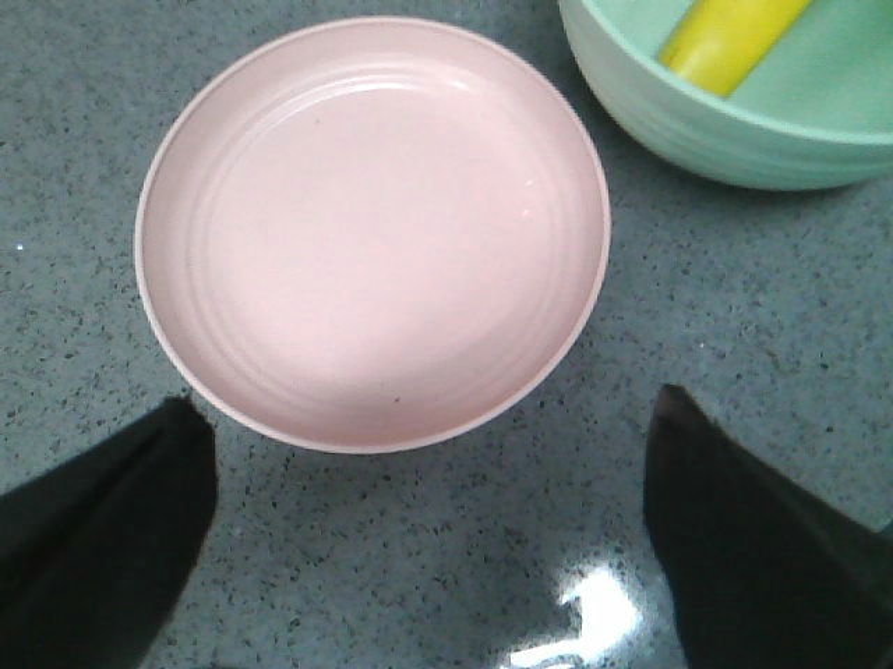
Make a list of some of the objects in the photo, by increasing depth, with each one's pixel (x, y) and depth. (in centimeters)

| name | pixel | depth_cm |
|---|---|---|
| yellow object | [717, 43] | 28.6 |
| pink plate | [364, 234] | 30.8 |
| mint green bowl | [816, 112] | 31.1 |

